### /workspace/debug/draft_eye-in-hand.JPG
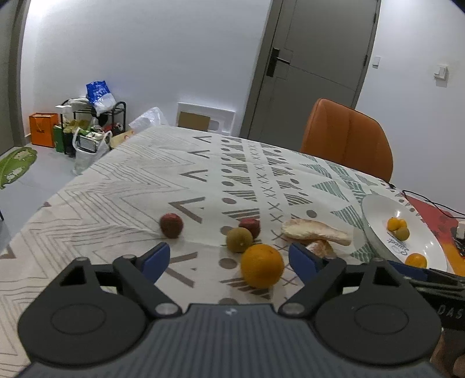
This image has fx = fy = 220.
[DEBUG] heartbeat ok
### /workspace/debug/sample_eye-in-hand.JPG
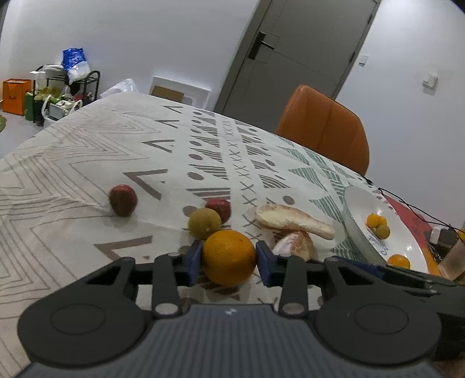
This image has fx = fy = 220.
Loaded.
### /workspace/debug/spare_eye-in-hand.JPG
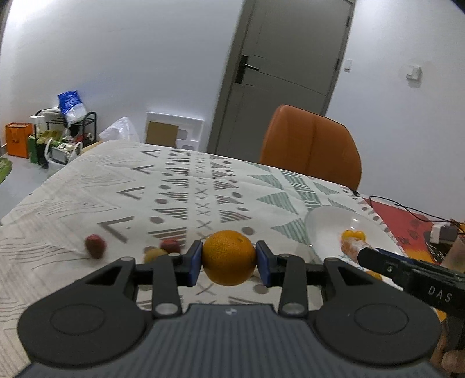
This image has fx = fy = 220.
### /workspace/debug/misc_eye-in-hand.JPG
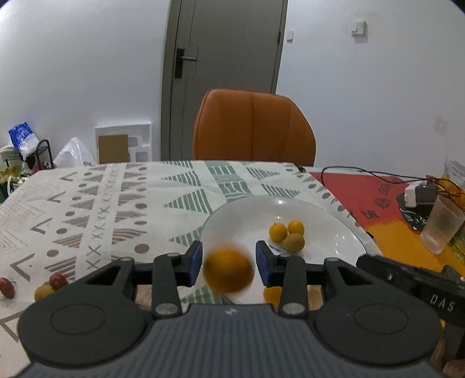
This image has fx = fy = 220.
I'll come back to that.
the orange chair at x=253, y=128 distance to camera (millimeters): 768
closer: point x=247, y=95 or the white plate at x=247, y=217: white plate at x=247, y=217
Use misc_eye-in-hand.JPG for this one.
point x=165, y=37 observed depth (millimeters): 1195
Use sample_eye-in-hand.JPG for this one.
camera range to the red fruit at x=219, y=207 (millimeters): 197
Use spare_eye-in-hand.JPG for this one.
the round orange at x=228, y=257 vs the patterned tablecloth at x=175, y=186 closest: round orange
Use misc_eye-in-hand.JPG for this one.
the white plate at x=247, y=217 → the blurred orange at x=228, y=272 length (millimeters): 172
